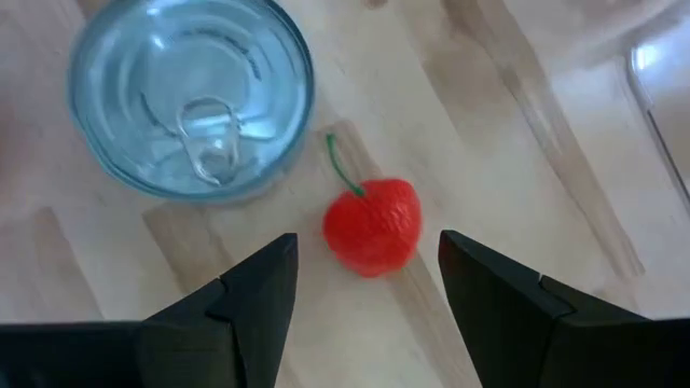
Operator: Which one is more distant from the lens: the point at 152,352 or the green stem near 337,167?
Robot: The green stem near 337,167 is the more distant one.
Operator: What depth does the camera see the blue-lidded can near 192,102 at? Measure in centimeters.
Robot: 12.5 centimeters, roughly.
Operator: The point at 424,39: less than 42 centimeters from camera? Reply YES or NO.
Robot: YES
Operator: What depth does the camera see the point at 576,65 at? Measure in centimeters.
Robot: Roughly 18.1 centimeters from the viewpoint.
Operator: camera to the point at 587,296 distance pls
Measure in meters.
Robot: About 0.067 meters from the camera.
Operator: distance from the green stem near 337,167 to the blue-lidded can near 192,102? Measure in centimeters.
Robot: I'd say 6.6 centimeters.
